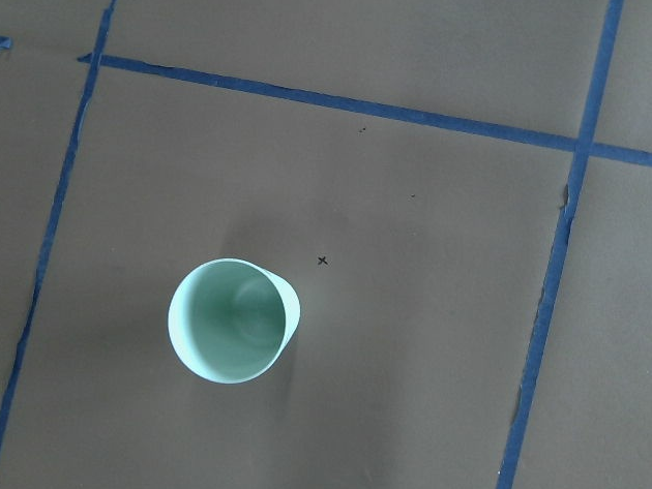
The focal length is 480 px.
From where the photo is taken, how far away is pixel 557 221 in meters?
0.344

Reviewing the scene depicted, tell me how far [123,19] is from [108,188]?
0.148 meters

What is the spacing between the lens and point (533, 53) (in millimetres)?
353

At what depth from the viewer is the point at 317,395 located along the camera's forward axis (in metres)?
0.365

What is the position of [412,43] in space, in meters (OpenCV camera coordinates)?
(0.067, -0.155, 0.368)

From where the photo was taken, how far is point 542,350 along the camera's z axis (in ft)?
1.119

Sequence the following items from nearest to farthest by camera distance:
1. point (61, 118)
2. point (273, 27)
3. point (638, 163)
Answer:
point (638, 163), point (273, 27), point (61, 118)

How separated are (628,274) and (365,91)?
232 millimetres

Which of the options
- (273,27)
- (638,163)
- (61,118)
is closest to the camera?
(638,163)

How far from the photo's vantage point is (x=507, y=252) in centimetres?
34.9

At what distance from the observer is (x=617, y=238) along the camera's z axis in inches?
13.28

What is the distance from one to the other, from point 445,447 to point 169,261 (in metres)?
0.257

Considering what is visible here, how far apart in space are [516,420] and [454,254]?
4.93 inches

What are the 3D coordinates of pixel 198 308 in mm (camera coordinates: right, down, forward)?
(-89, 44, 332)

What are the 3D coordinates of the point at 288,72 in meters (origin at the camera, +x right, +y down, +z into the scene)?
(-0.030, -0.138, 0.383)

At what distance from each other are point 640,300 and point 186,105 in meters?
0.373

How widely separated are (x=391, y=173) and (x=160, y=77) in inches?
8.30

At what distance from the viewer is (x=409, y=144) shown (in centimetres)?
36.5

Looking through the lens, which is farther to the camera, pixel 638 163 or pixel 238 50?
pixel 238 50

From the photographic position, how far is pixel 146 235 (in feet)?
1.297

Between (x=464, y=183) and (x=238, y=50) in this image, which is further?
(x=238, y=50)

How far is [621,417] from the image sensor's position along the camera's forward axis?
33.0cm
